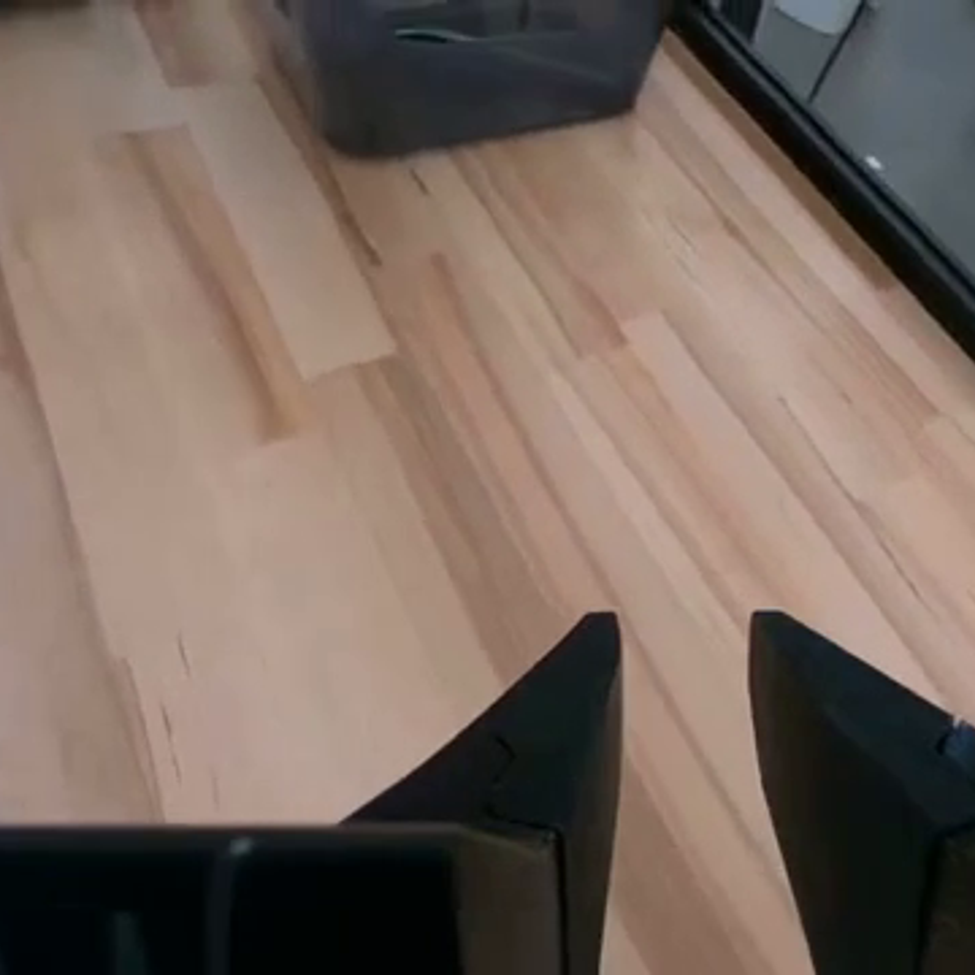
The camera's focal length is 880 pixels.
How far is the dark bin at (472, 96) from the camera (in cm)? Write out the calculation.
Actual span ≈ 18.7 cm
Opposite edges: (288, 79), (643, 79)
Apparent span = 643 - 288 = 355 px
Depth = focal length × actual span / apparent span = 880 × 18.7 / 355 = 46.4 cm
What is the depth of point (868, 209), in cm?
45.9
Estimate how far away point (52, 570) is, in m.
0.297
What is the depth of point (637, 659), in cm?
31.4
